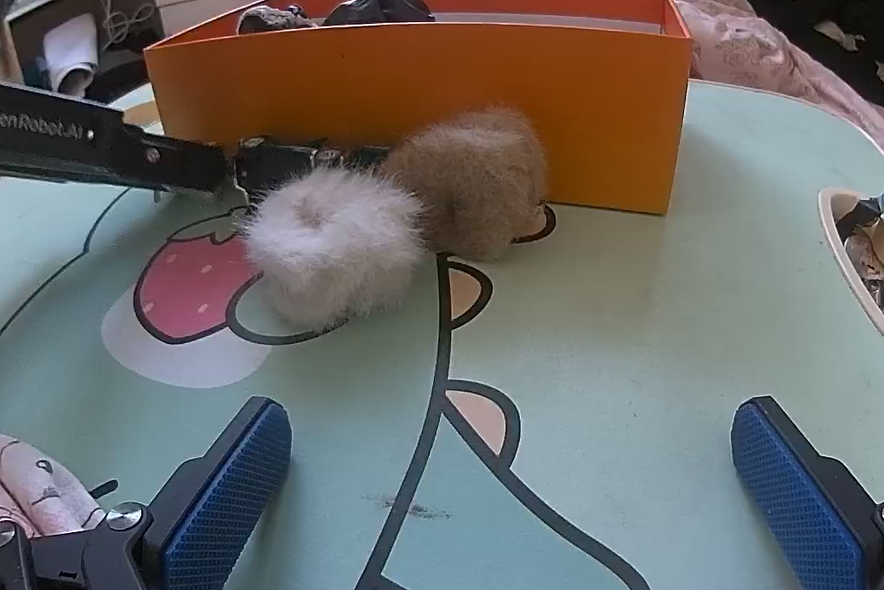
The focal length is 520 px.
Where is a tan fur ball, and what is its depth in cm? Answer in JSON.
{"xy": [480, 175], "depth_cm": 14.4}
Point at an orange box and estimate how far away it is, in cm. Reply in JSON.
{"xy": [594, 64], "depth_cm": 15.6}
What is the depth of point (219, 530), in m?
0.07
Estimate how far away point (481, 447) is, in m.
0.11
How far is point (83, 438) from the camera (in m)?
0.10
